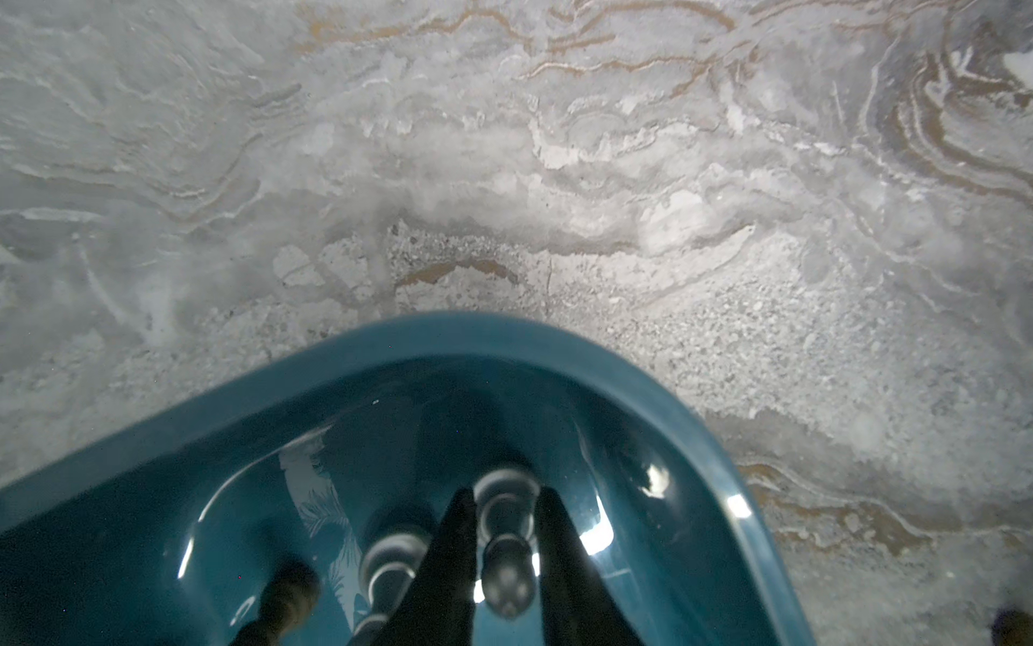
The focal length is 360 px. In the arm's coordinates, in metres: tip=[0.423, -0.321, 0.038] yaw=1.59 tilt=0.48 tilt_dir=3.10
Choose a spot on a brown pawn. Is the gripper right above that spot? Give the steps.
Brown pawn: pixel (292, 590)
Where the gripper would land: (509, 509)
Offset right in the picture ≈ -0.065 m
Offset up in the picture ≈ -0.029 m
Picture right, in the arm's axes = (cos(yaw), sin(yaw)) = (cos(1.59), sin(1.59)) = (-0.019, 1.000)
Picture up, in the arm's axes = (-sin(yaw), cos(yaw)) = (-1.000, -0.019)
Move = offset right × picture right + offset up × picture up = -0.065 × (-0.019, 1.000) + (-0.029) × (-1.000, -0.019) = (0.030, -0.064) m
Goal = tip + move = (0.423, -0.321) + (0.030, -0.064) = (0.453, -0.385) m
Length of the move = √(0.030² + (-0.064)²) = 0.071 m
Lined up (within 0.02 m)? 0.071 ≥ 0.02, so no
